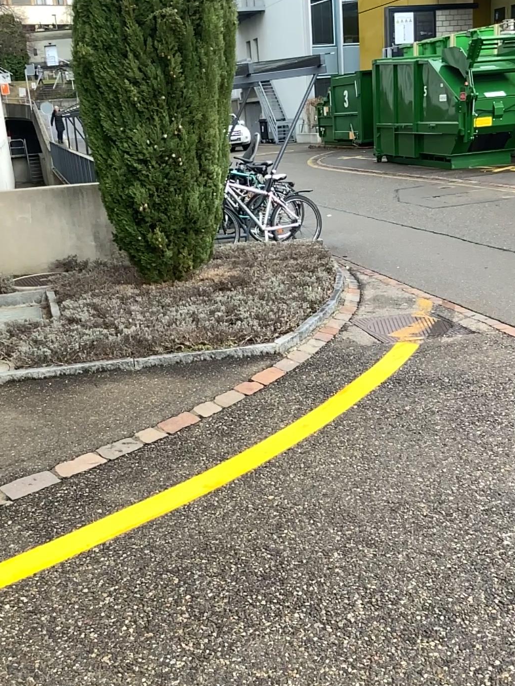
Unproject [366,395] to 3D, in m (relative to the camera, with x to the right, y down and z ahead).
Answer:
(0.59, 0.29, 4.34)

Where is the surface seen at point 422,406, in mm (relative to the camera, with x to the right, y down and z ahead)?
(871, 339, 4182)

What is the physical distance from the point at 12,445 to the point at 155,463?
2.44 feet

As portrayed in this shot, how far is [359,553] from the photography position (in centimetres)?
283

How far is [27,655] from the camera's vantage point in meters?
2.34

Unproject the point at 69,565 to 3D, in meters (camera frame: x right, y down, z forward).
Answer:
(-0.67, 0.79, 2.83)

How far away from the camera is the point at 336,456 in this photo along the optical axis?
12.0ft

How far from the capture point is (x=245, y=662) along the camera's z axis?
228cm

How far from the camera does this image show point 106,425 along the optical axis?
13.3 ft

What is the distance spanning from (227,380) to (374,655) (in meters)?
2.49

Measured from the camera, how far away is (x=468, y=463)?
3514mm

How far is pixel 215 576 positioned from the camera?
2738 mm

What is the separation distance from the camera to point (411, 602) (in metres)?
2.52

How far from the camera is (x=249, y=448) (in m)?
3.75
